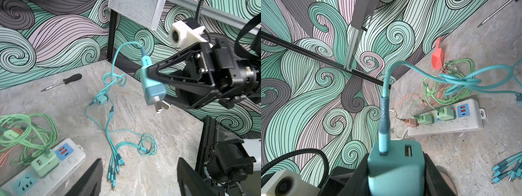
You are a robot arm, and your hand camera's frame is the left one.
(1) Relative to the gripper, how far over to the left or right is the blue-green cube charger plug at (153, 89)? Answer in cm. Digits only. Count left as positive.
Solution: -1.9
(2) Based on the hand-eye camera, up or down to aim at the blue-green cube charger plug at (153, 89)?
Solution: up
